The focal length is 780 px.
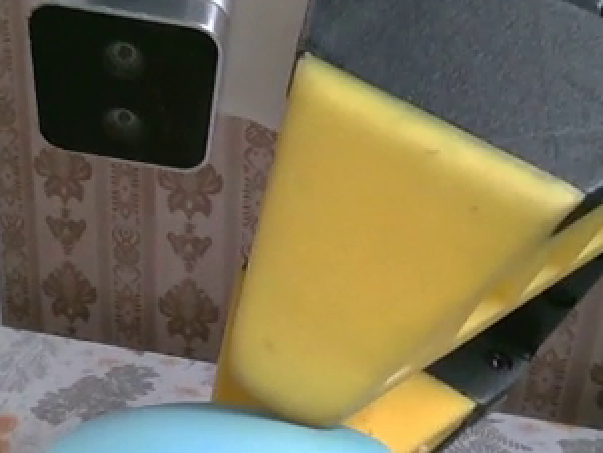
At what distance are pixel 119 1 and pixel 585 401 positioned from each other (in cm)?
67.8

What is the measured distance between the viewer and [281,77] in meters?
0.178

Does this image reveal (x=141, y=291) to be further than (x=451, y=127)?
Yes

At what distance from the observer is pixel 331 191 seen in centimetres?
8.9

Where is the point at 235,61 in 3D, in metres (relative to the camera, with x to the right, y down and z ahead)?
(-0.015, -0.036, 0.178)

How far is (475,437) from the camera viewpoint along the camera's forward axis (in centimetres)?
64.3

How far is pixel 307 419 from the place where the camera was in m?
0.093

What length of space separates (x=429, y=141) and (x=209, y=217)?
69.7 cm

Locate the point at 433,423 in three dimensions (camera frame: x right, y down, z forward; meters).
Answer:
(0.026, 0.039, 0.155)

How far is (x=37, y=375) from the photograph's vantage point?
27.13 inches

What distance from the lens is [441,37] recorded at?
98mm

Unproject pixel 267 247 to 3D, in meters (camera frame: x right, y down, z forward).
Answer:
(-0.004, 0.003, 0.092)

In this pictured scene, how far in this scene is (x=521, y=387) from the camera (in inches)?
29.40

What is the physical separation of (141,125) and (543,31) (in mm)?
102

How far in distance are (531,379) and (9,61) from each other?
59.7 cm

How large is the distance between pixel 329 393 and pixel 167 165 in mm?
108

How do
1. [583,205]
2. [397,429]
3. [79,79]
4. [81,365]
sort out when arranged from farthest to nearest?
[81,365] → [79,79] → [397,429] → [583,205]

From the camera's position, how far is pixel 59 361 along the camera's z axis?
0.719 m

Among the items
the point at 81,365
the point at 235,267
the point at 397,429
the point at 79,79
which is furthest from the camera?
the point at 235,267

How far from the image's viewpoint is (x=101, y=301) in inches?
32.77

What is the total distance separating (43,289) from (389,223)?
2.689 ft

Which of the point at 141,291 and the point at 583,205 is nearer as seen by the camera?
the point at 583,205

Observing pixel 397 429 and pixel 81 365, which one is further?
pixel 81 365
